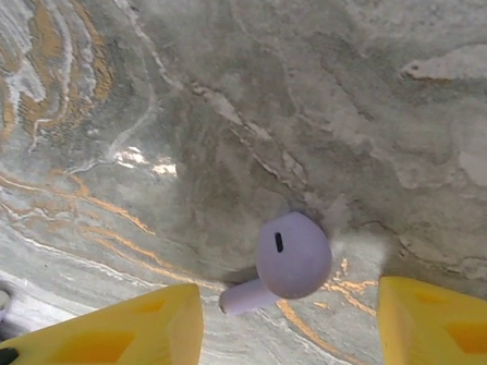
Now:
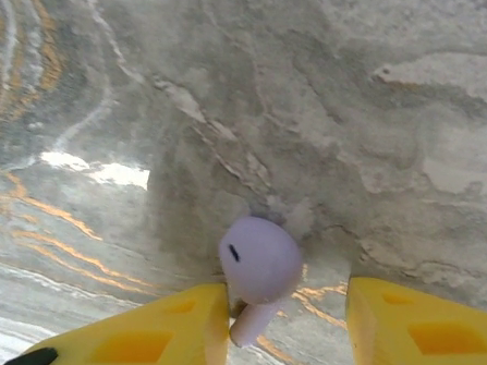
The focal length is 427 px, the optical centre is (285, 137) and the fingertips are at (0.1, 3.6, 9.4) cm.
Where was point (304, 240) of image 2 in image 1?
[342, 235]
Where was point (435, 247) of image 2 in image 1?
[477, 243]
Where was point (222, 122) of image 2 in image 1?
[258, 123]
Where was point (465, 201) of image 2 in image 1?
out of view
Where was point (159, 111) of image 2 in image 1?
[199, 115]
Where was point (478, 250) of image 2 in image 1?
out of view
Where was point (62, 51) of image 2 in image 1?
[111, 64]
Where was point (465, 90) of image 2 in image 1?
out of view
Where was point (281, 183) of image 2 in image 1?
[317, 180]
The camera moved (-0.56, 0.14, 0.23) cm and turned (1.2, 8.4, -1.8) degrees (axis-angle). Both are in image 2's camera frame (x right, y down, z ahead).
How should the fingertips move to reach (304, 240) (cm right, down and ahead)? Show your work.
Same point in image 1: (342, 235)
Lens distortion: small
With the camera's turn undone = (342, 235) rotated by (-1.2, -8.4, 1.8) degrees = (276, 244)
Disparity in x = 276 - 304 = -28 px
Pixels from centre = 276 - 285 = -9 px
Depth = (focal length * move right - pixels from centre * move ahead) / disparity = (427 * (-0.56) - (-9) * 0.23) / (-28) = (-239.12 - (-2.07)) / (-28) = -237.05 / (-28) = 8.5 cm
Right of the camera = (x - centre x) * depth / focal length = (304 - 285) * 8.5 / 427 = 0.4 cm
Down from the camera = (y - centre y) * depth / focal length = (240 - 137) * 8.5 / 427 = 2.1 cm
Offset = (right, down, depth) - fingertips = (0.4, 2.1, 8.5) - (0.1, 3.6, 9.4) = (0.3, -1.5, -0.9) cm
Between the fingers? maybe
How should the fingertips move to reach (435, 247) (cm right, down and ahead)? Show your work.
Same point in image 1: (477, 243)
Lens distortion: small
With the camera's turn undone = (477, 243) rotated by (-1.2, -8.4, 1.8) degrees = (403, 252)
Disparity in x = 403 - 435 = -32 px
Pixels from centre = 403 - 285 = 118 px
Depth = (focal length * move right - pixels from centre * move ahead) / disparity = (427 * (-0.56) - 118 * 0.23) / (-32) = (-239.12 - 27.14) / (-32) = -266.26 / (-32) = 8.3 cm
Right of the camera = (x - centre x) * depth / focal length = (435 - 285) * 8.3 / 427 = 2.9 cm
Down from the camera = (y - centre y) * depth / focal length = (247 - 137) * 8.3 / 427 = 2.1 cm
Offset = (right, down, depth) - fingertips = (2.9, 2.1, 8.3) - (0.1, 3.6, 9.4) = (2.8, -1.5, -1.1) cm
Between the fingers? maybe
